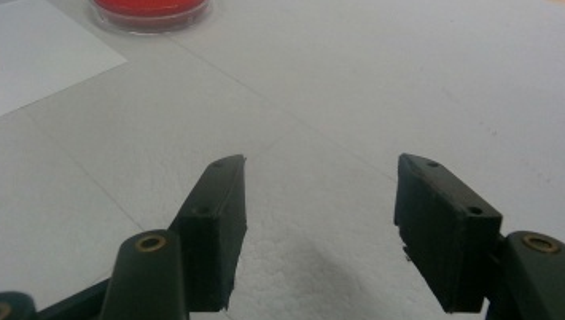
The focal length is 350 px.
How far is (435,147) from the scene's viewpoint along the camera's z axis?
0.176 meters

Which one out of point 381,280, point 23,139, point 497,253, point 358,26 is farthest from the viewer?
point 358,26

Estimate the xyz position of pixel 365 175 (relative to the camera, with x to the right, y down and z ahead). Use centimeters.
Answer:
(3.8, 0.7, 16.0)

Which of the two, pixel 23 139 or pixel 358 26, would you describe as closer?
pixel 23 139

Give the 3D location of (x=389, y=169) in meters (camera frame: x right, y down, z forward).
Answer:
(0.051, 0.005, 0.164)

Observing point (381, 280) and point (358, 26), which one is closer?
point (381, 280)

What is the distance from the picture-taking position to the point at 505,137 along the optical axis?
0.609 ft

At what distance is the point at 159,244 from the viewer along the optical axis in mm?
66

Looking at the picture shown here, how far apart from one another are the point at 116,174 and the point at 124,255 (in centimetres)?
9.7

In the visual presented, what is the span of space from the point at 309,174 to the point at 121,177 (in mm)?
81

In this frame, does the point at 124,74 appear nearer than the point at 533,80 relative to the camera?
Yes

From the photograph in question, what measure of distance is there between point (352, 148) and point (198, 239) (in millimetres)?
114

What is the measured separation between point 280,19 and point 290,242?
0.174m

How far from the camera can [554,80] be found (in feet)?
0.751

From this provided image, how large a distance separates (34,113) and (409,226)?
177 millimetres

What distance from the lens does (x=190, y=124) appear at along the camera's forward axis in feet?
0.565

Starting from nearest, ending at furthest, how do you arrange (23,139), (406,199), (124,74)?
(406,199)
(23,139)
(124,74)

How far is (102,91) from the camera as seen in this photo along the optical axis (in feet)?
0.601

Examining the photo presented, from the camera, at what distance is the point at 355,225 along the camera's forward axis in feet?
0.466

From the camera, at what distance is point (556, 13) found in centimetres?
30.5

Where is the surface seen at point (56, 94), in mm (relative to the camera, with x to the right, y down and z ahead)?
(-116, -33, 178)

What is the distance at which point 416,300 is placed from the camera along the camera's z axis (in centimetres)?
12.3

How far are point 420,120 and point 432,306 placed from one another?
10.3 cm
